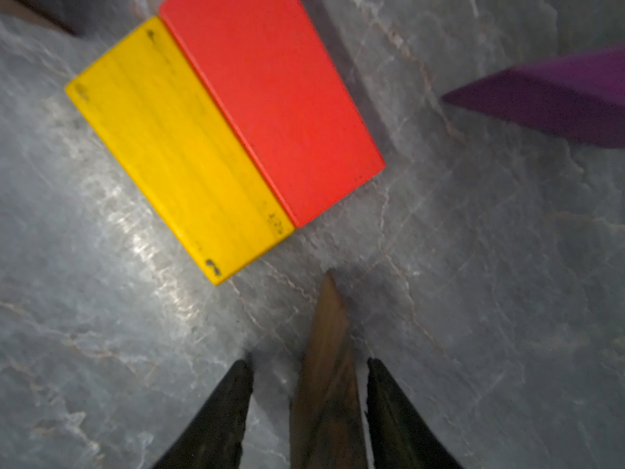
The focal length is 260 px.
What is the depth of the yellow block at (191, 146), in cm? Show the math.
Real size ≈ 2.8 cm
Endpoints: (138, 186), (226, 121)
Apparent size = √((226 - 138)² + (186 - 121)²) = 109 px
Distance from the camera = focal length · real size / apparent size = 260 · 2.8 / 109 = 6.7 cm
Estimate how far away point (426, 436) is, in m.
0.062
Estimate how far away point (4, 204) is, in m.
0.080
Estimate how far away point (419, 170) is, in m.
0.088
